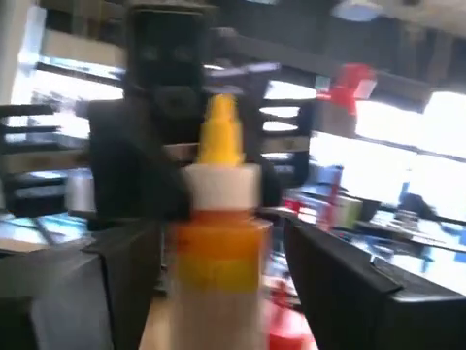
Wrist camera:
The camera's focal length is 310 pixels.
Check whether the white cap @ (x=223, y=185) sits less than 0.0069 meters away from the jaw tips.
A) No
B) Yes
A
